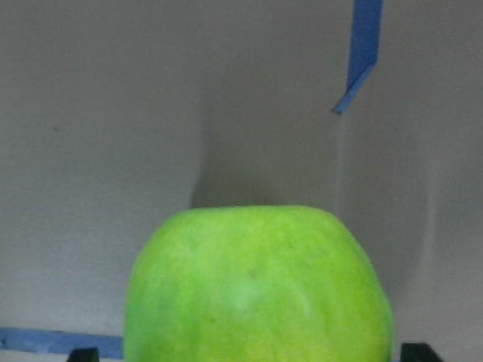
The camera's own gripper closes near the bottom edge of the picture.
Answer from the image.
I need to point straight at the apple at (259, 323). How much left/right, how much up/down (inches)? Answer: 0.1 to the right and 0.8 up
